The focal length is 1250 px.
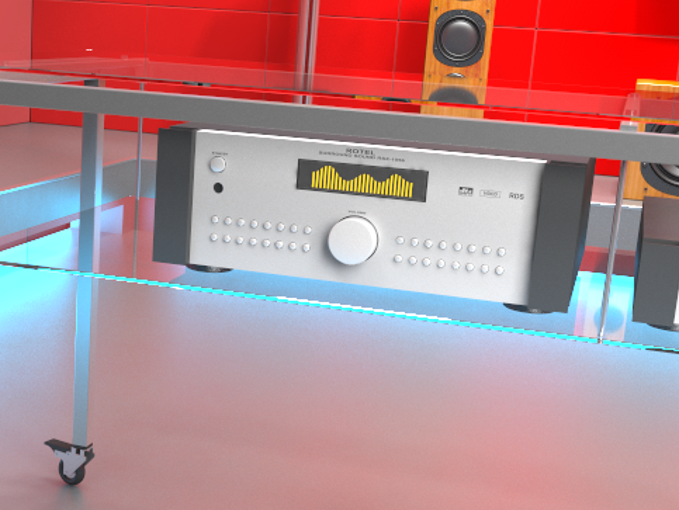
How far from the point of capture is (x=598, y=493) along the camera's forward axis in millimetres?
2148

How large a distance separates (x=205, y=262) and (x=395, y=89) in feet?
0.89

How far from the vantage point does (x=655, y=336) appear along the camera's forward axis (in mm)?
1233

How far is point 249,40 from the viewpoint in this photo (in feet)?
15.9

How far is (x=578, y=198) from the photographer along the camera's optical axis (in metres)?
1.21

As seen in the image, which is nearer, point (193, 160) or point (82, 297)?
point (193, 160)

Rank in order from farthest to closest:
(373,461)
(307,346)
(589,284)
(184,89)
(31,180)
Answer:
(184,89) → (31,180) → (307,346) → (373,461) → (589,284)

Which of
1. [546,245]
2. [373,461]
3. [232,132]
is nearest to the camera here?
[546,245]

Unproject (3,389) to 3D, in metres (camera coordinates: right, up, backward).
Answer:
(-0.66, -0.27, -2.41)

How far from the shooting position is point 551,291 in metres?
1.23

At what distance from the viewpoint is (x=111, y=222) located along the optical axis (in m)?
1.62

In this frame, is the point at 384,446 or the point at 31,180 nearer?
the point at 384,446

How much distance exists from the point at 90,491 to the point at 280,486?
31cm

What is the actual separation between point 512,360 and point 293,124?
1.83 meters

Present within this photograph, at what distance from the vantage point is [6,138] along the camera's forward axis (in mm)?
4487

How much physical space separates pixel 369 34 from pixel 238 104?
357cm

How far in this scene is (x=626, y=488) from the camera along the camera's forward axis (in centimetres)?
218

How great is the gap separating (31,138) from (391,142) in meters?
3.46

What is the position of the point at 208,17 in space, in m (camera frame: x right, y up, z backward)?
(-0.51, 0.92, -4.86)

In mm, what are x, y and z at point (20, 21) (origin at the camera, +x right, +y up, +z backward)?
(-1274, 933, -4933)

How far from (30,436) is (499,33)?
2.92m

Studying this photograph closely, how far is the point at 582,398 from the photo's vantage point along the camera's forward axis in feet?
8.86

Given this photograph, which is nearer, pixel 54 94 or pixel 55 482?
pixel 54 94
